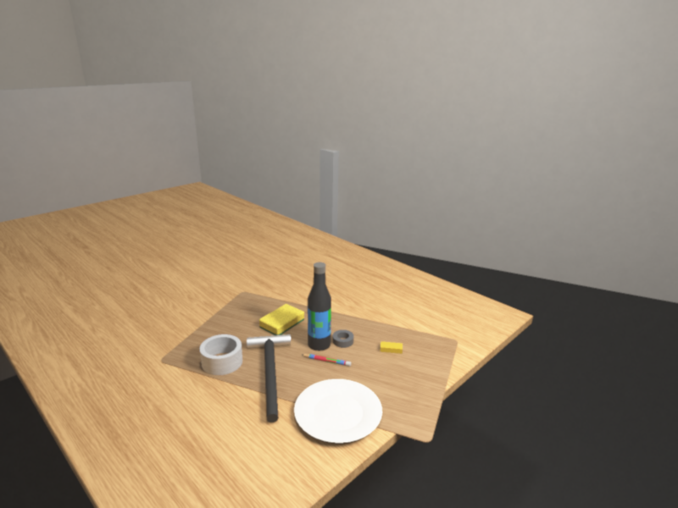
> Check which of the sponge seen at (281, 320) and the hammer seen at (269, 370) is farther from the camera.
the sponge
> the depth at the bottle seen at (319, 311)?
44.9 in
> Judging from the image, how far is the hammer seen at (269, 370) from the sponge seen at (281, 320)?
8.1 in
> distance camera the marker seen at (328, 360)
45.0 in
> The surface at (313, 415) and the surface at (480, 375): which is further from the camera?
the surface at (480, 375)
> How much distance separates the camera from the surface at (337, 303)?
55.5 in
> what depth is the surface at (527, 356) at
94.3 in
